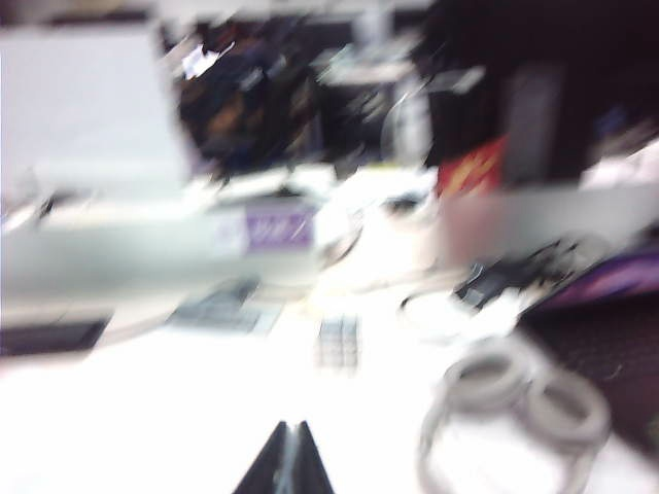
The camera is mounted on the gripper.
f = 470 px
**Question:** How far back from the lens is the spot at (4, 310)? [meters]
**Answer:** 0.838 meters

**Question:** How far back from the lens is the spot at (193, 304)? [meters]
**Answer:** 0.762 meters

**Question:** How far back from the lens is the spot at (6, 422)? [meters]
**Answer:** 0.594 meters

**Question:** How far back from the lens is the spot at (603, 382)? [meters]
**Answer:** 0.554 meters

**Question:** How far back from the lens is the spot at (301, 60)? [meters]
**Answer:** 3.526 meters

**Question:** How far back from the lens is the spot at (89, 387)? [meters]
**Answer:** 0.647 meters

